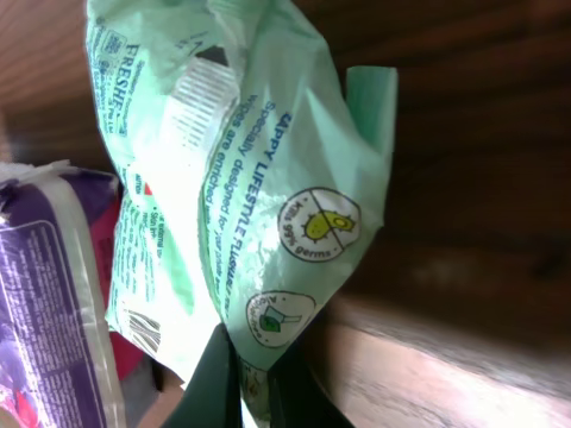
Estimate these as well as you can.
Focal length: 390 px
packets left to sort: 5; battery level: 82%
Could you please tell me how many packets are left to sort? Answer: There are 5 packets left to sort.
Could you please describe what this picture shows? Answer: A crumpled pale green wipes packet with dark blue print is at the dark gripper's tips, with a purple and white packet to its left and a dark brown wooden surface behind.
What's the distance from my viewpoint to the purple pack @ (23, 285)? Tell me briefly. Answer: About 12.1 centimetres from the camera.
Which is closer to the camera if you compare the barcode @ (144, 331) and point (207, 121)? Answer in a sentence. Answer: The closer one is point (207, 121).
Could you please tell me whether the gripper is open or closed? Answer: The gripper looks closed, pinching the green packet between its tips.
